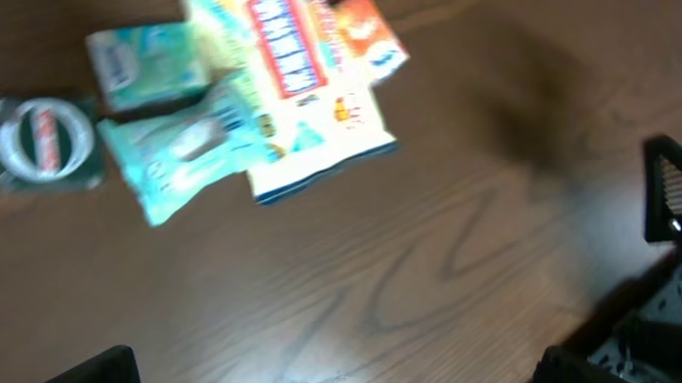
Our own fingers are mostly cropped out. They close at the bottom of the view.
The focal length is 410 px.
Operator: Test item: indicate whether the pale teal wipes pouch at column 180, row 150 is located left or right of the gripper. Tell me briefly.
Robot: Confirmed: left.
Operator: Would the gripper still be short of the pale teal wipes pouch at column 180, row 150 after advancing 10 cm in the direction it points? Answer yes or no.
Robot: Yes
